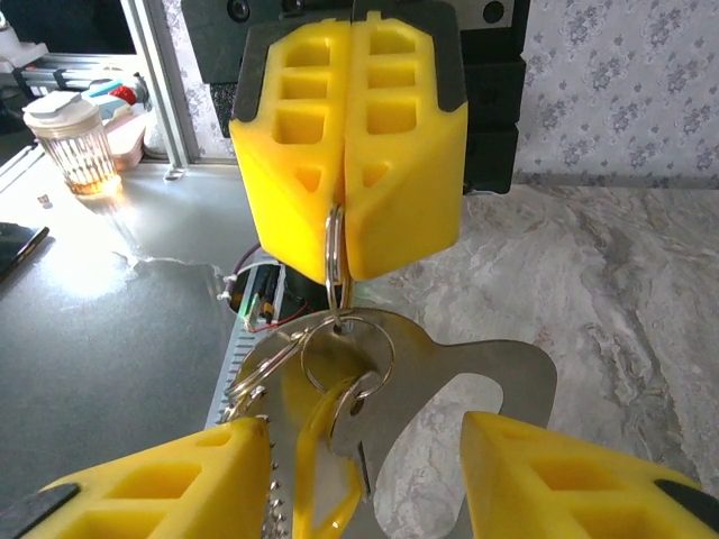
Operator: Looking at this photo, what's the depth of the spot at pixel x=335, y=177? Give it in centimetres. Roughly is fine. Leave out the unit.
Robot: 8
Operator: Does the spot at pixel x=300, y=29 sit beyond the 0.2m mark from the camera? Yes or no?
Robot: no
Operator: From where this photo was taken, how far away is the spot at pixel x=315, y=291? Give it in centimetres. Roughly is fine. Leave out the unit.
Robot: 48
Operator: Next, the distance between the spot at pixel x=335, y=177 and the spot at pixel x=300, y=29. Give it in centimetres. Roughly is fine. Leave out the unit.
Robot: 5
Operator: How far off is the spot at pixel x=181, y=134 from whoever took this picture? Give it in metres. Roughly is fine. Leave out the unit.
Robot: 0.71
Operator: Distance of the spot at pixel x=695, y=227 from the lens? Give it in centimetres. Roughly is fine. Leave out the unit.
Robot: 64
